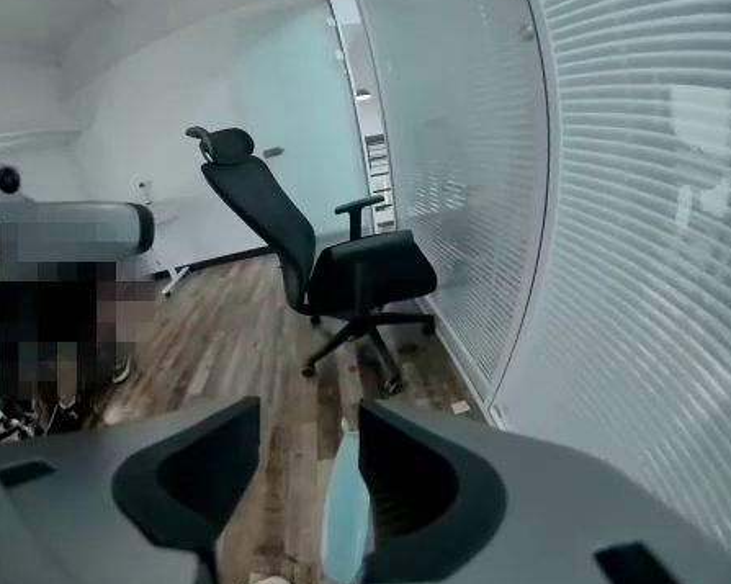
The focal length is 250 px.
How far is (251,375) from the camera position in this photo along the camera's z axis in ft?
3.709

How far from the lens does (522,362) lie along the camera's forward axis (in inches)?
26.48

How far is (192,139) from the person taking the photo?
1.749m

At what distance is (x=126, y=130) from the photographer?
148.4cm

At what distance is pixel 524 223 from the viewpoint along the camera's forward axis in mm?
582

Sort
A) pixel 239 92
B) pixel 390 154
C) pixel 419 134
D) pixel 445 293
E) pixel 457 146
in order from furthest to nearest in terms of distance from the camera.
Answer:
pixel 239 92, pixel 390 154, pixel 445 293, pixel 419 134, pixel 457 146

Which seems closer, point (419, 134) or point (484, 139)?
point (484, 139)

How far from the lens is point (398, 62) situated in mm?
884

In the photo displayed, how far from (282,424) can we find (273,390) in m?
0.193

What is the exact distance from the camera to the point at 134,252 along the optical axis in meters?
0.073

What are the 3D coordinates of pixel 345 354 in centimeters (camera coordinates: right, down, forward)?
(-9.3, 31.4, 122.7)

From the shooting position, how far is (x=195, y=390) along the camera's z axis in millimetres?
1039

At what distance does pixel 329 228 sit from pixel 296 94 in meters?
1.336

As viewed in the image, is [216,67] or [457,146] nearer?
[457,146]

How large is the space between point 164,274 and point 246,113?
2.096m

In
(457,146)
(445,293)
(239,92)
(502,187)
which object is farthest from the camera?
(239,92)

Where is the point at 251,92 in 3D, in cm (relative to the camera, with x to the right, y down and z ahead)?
(-95.5, -183.3, 168.2)

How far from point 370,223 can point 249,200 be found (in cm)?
194.1

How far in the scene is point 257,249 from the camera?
2486 millimetres

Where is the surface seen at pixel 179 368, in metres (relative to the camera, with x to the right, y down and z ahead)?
(-1.086, 0.480, 1.166)

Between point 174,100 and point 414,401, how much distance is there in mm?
3071

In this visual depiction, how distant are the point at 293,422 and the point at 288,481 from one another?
0.790ft

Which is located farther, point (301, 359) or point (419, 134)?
point (301, 359)
